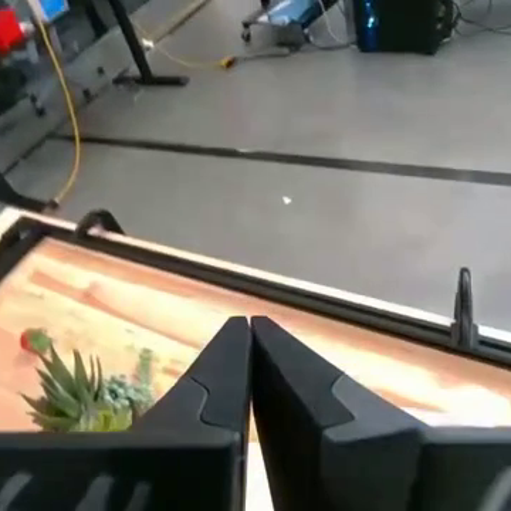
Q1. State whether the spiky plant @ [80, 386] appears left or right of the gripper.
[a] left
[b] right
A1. a

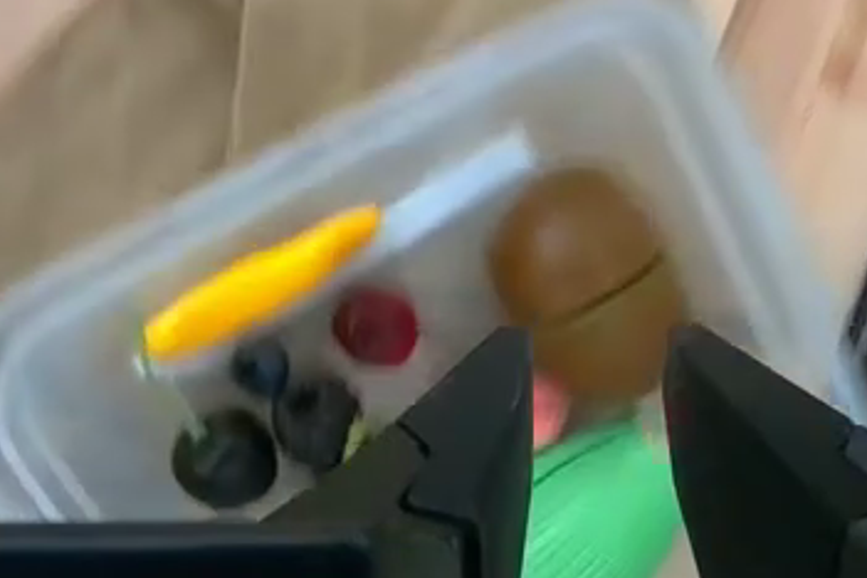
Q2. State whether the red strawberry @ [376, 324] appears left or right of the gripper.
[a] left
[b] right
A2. a

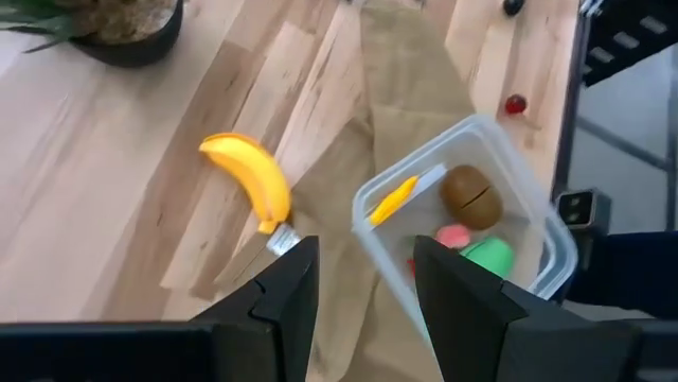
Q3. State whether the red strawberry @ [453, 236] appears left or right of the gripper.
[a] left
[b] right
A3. b

